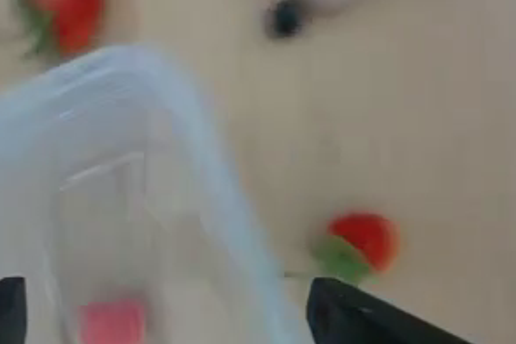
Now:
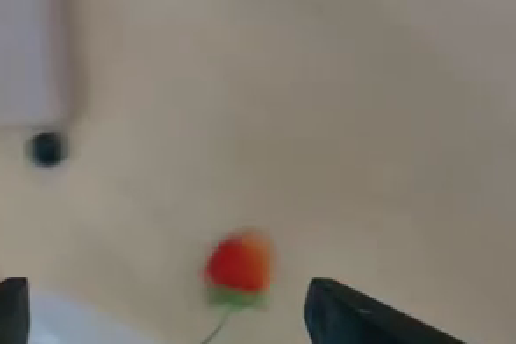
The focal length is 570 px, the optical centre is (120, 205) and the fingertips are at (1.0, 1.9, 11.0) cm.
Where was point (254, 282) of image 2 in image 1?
[375, 259]
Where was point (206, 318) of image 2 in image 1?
[305, 261]
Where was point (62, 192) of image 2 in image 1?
[265, 63]
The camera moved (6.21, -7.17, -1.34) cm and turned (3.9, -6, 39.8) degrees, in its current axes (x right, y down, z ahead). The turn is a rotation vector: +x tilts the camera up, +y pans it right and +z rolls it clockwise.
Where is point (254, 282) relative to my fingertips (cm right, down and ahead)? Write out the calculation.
In image 1: (375, 259)
Lens distortion: small
Corrected for the turn = (375, 259) rotated by (-3.9, 6, -39.8) degrees = (432, 93)
Parallax in y = 93 - 282 = -189 px
Pixels from centre = 93 - 205 = -112 px
Depth = (focal length * move down - pixels from centre * move ahead) / parallax = (570 * (-7.17) - (-112) * (-1.34)) / (-189) = (-4086.9 - 150.08) / (-189) = -4236.98 / (-189) = 22.4 cm
Right of the camera = (x - centre x) * depth / focal length = (254 - 120) * 22.4 / 570 = 5.3 cm
Down from the camera = (y - centre y) * depth / focal length = (282 - 205) * 22.4 / 570 = 3.0 cm
Offset = (right, down, depth) - fingertips = (5.3, 3.0, 22.4) - (1.0, 1.9, 11.0) = (4.3, 1.1, 11.4) cm
Between the fingers? no
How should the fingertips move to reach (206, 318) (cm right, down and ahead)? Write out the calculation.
In image 1: (305, 261)
Lens distortion: small
Corrected for the turn = (305, 261) rotated by (-3.9, 6, -39.8) degrees = (375, 142)
Parallax in y = 142 - 318 = -176 px
Pixels from centre = 142 - 205 = -63 px
Depth = (focal length * move down - pixels from centre * move ahead) / parallax = (570 * (-7.17) - (-63) * (-1.34)) / (-176) = (-4086.9 - 84.42) / (-176) = -4171.32 / (-176) = 23.7 cm
Right of the camera = (x - centre x) * depth / focal length = (206 - 120) * 23.7 / 570 = 3.6 cm
Down from the camera = (y - centre y) * depth / focal length = (318 - 205) * 23.7 / 570 = 4.7 cm
Offset = (right, down, depth) - fingertips = (3.6, 4.7, 23.7) - (1.0, 1.9, 11.0) = (2.6, 2.8, 12.7) cm
Between the fingers? no
